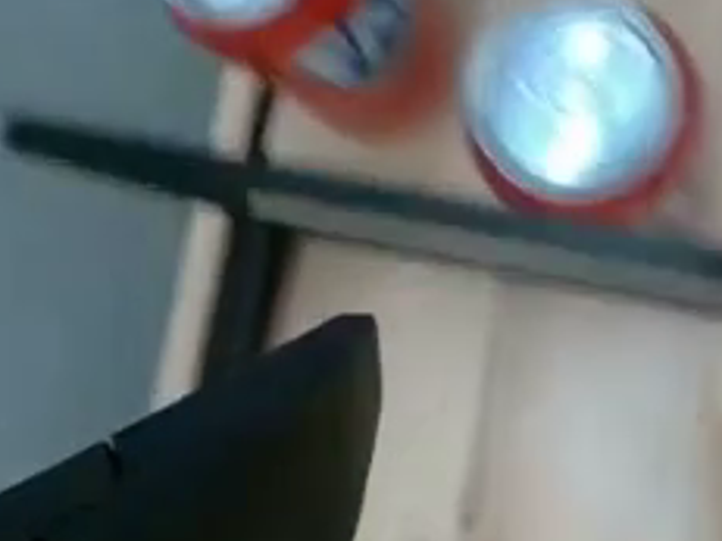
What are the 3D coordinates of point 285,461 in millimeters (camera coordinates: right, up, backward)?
(-5, -15, -87)

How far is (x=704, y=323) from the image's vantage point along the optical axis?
1.288ft

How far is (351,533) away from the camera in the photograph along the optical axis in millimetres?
104

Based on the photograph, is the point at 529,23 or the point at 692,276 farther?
the point at 692,276

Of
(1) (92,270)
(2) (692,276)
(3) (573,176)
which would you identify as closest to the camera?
(3) (573,176)

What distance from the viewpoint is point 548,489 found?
408 mm

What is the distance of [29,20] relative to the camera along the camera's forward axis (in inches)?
59.75

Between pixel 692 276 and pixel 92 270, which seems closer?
pixel 692 276

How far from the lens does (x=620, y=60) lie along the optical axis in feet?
0.826

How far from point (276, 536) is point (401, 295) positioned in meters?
0.357

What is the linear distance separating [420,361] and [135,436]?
356 mm

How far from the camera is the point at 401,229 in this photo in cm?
40.2

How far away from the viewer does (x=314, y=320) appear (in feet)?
1.492

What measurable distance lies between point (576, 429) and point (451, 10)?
0.574 feet

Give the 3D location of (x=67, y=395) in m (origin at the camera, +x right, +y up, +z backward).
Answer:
(-0.357, -0.154, -1.422)

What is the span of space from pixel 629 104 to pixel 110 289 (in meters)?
1.229

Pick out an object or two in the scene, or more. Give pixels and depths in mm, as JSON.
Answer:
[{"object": "red can", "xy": [576, 104], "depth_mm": 254}]

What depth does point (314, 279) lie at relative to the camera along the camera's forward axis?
45.7cm
